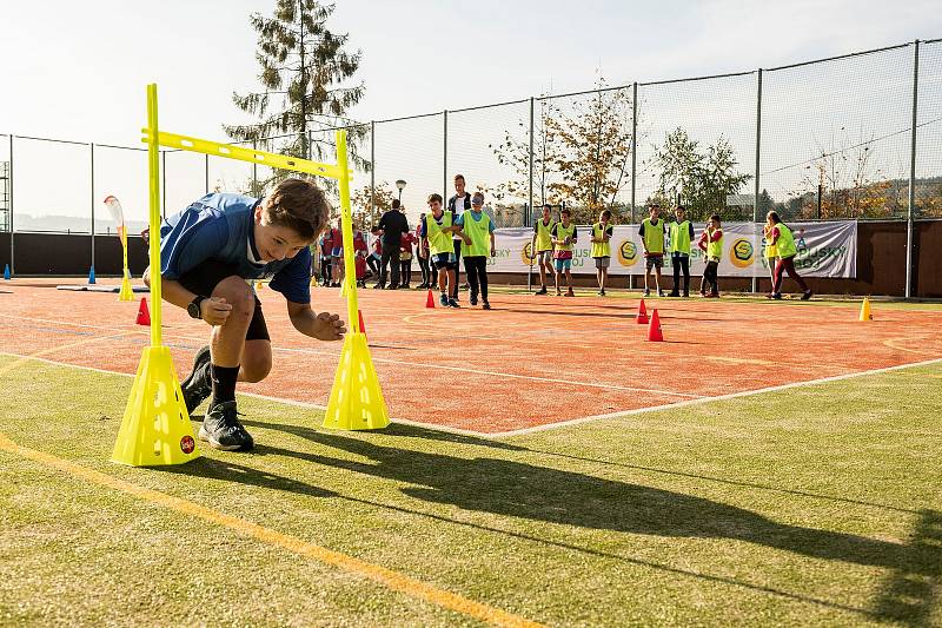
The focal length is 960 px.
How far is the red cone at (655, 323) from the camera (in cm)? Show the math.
Edge pixels: (653, 309), (656, 342)
Actual span ≈ 37.6 cm
Span in the image = √((656 − 653)² + (342 − 309)²) = 33 px
Depth = focal length × actual span ÷ span in the image = 960 × 37.6 ÷ 33 = 1093.8 cm
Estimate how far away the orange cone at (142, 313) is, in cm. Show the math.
Edge pixels: (145, 297), (142, 325)
Actual span ≈ 38.0 cm
Span in the image = √((145 − 142)² + (325 − 297)²) = 28 px
Depth = focal length × actual span ÷ span in the image = 960 × 38.0 ÷ 28 = 1302.9 cm
